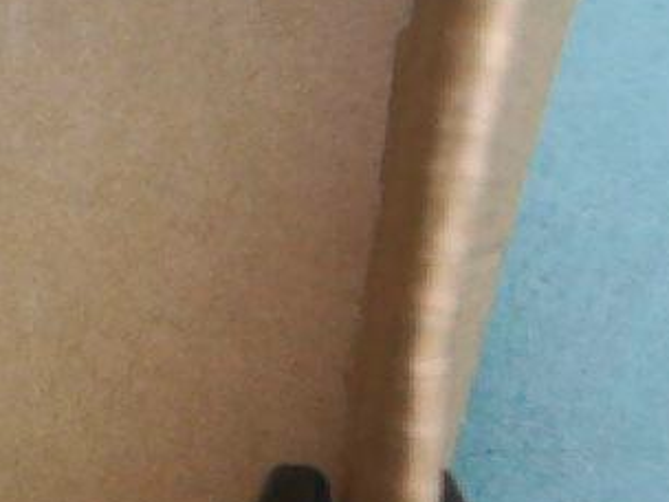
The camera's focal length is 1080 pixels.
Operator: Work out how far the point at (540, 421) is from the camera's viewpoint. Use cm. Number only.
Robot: 34.2
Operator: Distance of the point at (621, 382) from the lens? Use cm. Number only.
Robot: 34.3
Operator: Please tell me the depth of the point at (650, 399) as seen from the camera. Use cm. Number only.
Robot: 34.1
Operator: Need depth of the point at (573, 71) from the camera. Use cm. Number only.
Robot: 36.8
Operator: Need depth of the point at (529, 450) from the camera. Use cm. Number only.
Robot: 33.9
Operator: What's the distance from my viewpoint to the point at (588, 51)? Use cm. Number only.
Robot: 36.9
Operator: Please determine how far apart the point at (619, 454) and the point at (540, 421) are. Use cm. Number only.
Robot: 2.6
